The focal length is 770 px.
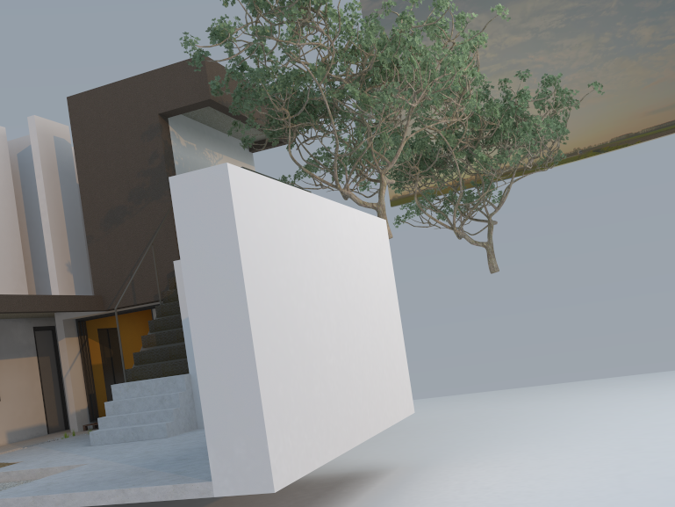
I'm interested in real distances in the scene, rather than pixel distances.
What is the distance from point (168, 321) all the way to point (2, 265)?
4.36 metres

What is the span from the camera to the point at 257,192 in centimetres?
598

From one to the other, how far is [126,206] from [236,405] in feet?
27.4

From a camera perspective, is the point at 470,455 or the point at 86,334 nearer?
the point at 470,455

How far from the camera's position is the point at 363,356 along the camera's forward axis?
7767mm

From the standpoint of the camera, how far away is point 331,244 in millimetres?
7421

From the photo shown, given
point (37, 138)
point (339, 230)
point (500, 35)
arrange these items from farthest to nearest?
point (500, 35), point (37, 138), point (339, 230)

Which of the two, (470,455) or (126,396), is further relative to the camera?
(126,396)

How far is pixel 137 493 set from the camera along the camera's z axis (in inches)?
223

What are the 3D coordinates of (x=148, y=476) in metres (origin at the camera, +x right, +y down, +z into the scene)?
(-1.55, 1.82, 6.17)

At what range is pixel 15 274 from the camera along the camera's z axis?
14.0m

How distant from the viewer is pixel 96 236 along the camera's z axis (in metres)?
13.2

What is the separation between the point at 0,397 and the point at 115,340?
2668 millimetres

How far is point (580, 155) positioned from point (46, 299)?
15.0 m

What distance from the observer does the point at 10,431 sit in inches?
516

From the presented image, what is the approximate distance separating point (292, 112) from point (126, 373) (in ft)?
14.9

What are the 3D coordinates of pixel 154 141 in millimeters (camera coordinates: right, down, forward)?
(-3027, -1838, 12947)

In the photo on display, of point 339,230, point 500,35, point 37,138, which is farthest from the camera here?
point 500,35

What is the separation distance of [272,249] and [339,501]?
10.3 feet

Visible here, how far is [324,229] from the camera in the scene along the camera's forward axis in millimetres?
7305

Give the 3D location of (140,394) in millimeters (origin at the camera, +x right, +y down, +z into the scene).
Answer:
(-2630, 1884, 10145)

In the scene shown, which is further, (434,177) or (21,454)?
(434,177)

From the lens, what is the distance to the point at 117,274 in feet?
42.9
